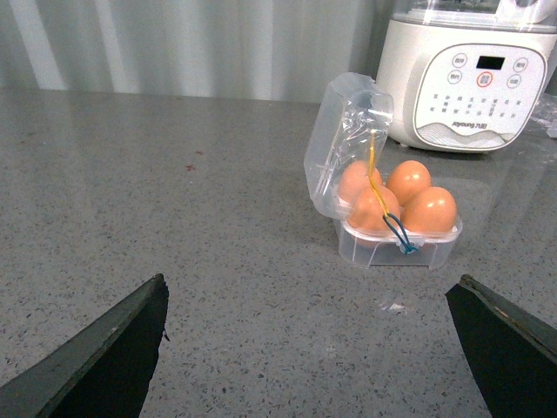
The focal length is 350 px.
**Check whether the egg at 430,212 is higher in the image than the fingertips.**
Yes.

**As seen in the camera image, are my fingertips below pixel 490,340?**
No.

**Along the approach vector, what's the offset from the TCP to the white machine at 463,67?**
The white machine at 463,67: 373 mm.

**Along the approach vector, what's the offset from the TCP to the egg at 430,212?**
The egg at 430,212: 149 mm.

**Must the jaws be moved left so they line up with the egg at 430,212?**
No.

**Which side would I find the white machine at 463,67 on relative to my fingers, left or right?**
My answer: right.

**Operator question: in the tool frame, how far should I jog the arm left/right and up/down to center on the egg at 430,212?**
It's 106 mm right and 60 mm down in the gripper's frame.

